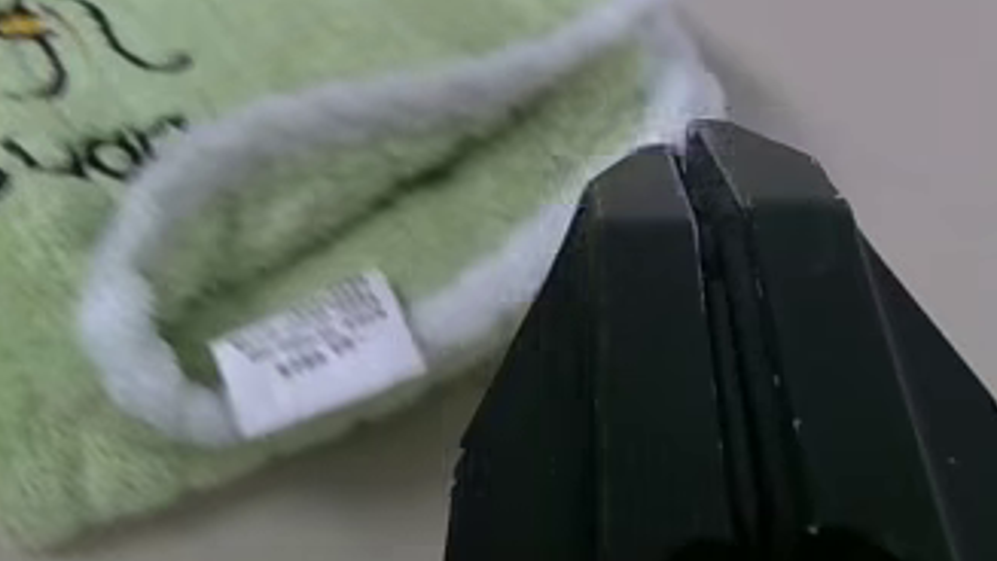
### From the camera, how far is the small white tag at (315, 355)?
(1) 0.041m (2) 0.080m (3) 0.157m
(3)

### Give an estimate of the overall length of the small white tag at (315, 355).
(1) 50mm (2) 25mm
(2)

